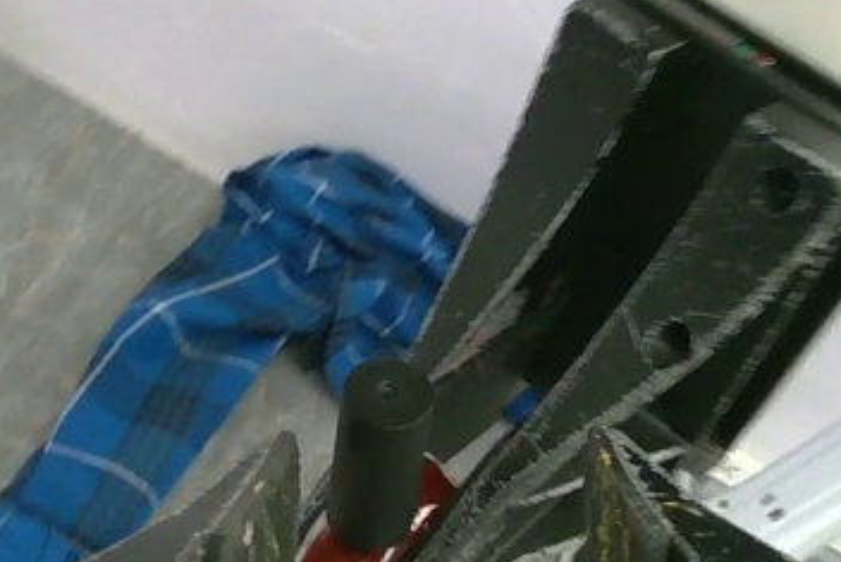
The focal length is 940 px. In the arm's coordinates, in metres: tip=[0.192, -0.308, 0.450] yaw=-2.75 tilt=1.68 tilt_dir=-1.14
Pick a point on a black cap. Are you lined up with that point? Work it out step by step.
Black cap: pixel (388, 395)
Going straight down, the gripper lands at: (418, 496)
Gap right in the image: about -0.011 m
Gap up in the image: about 0.004 m
Image right, in the arm's axes = (cos(yaw), sin(yaw)) = (cos(-2.75), sin(-2.75)) = (-0.924, -0.382)
Image up, in the arm's axes = (-sin(yaw), cos(yaw)) = (0.382, -0.924)
Move = gap right * image right + gap up * image up = -0.011 * (-0.924, -0.382) + 0.004 * (0.382, -0.924) = (0.012, 0.001) m
Target = tip + move = (0.192, -0.308) + (0.012, 0.001) = (0.204, -0.307) m
Distance to move = sqrt(0.012^2 + 0.001^2) = 0.012 m
Lined up (within 0.02 m)? 0.012 < 0.02, so yes
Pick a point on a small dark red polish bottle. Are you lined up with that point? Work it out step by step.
Small dark red polish bottle: pixel (388, 489)
Going straight down, the gripper lands at: (418, 496)
Gap right in the image: about -0.007 m
Gap up in the image: about -0.003 m
Image right, in the arm's axes = (cos(yaw), sin(yaw)) = (cos(-2.75), sin(-2.75)) = (-0.924, -0.382)
Image up, in the arm's axes = (-sin(yaw), cos(yaw)) = (0.382, -0.924)
Move = gap right * image right + gap up * image up = -0.007 * (-0.924, -0.382) + (-0.003) * (0.382, -0.924) = (0.005, 0.005) m
Target = tip + move = (0.192, -0.308) + (0.005, 0.005) = (0.197, -0.303) m
Distance to move = sqrt(0.005^2 + 0.005^2) = 0.007 m
Lined up (within 0.02 m)? 0.007 < 0.02, so yes
